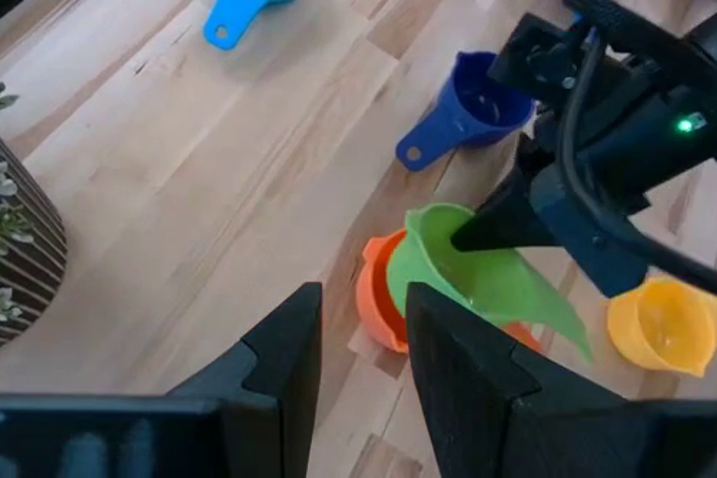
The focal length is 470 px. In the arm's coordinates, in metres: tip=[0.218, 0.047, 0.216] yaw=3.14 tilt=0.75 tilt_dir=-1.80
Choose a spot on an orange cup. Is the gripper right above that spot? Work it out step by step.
Orange cup: at (384, 321)
Spot straight below the gripper: (276, 373)
Gap right in the picture ~ 0.064 m
Gap up in the picture ~ 0.030 m
Picture right, in the arm's axes = (cos(yaw), sin(yaw)) = (cos(3.14), sin(3.14)) = (-1.000, 0.002)
Picture up, in the arm's axes = (-sin(yaw), cos(yaw)) = (-0.002, -1.000)
Move = gap right * picture right + gap up * picture up = 0.064 * (-1.000, 0.002) + 0.030 * (-0.002, -1.000) = (-0.064, -0.030) m
New position = tip + move = (0.218, 0.047) + (-0.064, -0.030) = (0.154, 0.017) m
Length of the move = sqrt((-0.064)**2 + (-0.030)**2) = 0.071 m
Lined up (within 0.02 m)? 0.071 >= 0.02, so no
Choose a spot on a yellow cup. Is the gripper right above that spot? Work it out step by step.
Yellow cup: at (673, 321)
Spot straight below the gripper: (276, 373)
Gap right in the picture ~ 0.326 m
Gap up in the picture ~ 0.043 m
Picture right, in the arm's axes = (cos(yaw), sin(yaw)) = (cos(3.14), sin(3.14)) = (-1.000, 0.002)
Picture up, in the arm's axes = (-sin(yaw), cos(yaw)) = (-0.002, -1.000)
Move = gap right * picture right + gap up * picture up = 0.326 * (-1.000, 0.002) + 0.043 * (-0.002, -1.000) = (-0.326, -0.042) m
New position = tip + move = (0.218, 0.047) + (-0.326, -0.042) = (-0.108, 0.005) m
Length of the move = sqrt((-0.326)**2 + (-0.042)**2) = 0.329 m
Lined up (within 0.02 m)? 0.329 >= 0.02, so no
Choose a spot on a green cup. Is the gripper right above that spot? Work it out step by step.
Green cup: at (488, 279)
Spot straight below the gripper: (276, 373)
Gap right in the picture ~ 0.128 m
Gap up in the picture ~ 0.053 m
Picture right, in the arm's axes = (cos(yaw), sin(yaw)) = (cos(3.14), sin(3.14)) = (-1.000, 0.002)
Picture up, in the arm's axes = (-sin(yaw), cos(yaw)) = (-0.002, -1.000)
Move = gap right * picture right + gap up * picture up = 0.128 * (-1.000, 0.002) + 0.053 * (-0.002, -1.000) = (-0.128, -0.053) m
New position = tip + move = (0.218, 0.047) + (-0.128, -0.053) = (0.090, -0.006) m
Length of the move = sqrt((-0.128)**2 + (-0.053)**2) = 0.139 m
Lined up (within 0.02 m)? 0.139 >= 0.02, so no
